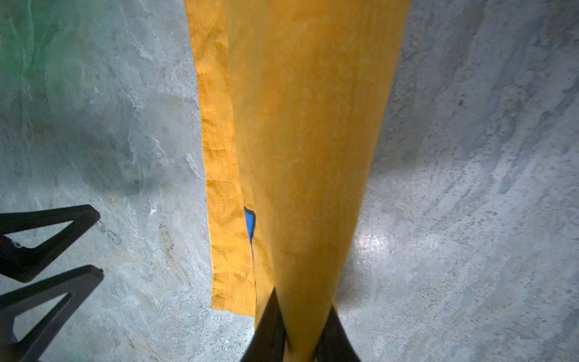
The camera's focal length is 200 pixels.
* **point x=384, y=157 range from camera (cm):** 13.3
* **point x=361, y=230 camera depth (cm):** 15.0
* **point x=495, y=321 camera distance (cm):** 14.3
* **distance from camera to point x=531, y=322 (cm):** 13.7
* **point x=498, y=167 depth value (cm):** 11.8
